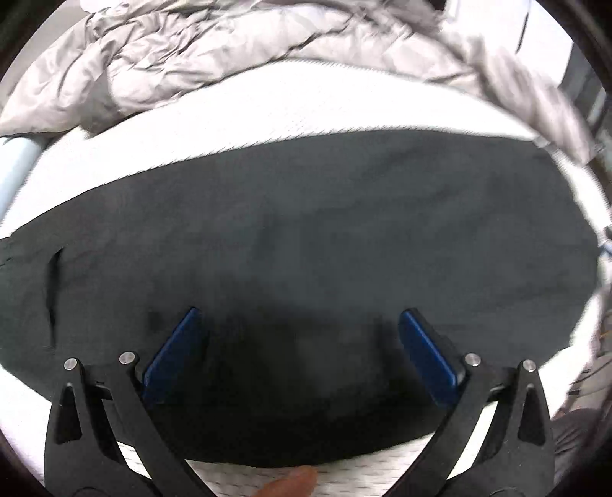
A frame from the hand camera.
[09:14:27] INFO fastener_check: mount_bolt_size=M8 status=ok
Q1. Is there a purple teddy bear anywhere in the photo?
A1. No, there isn't.

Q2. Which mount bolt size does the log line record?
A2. The log line records a mount bolt size of M8.

Q3. How much distance separates the camera from the black pants at (x=306, y=237)? Answer in metres. A rough figure will do.
A3. 0.17 m

Q4. Between the surface at (x=111, y=311) and the black pants at (x=306, y=237), how far is it? Answer in metres. A rough figure will do.
A4. 0.18 m

Q5. Could you work out the distance between the surface at (x=217, y=407) and the surface at (x=134, y=152)? Answer in metres. A rough figure will do.
A5. 0.35 m

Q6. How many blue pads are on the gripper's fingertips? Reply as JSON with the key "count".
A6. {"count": 2}

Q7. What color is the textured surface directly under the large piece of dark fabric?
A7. White

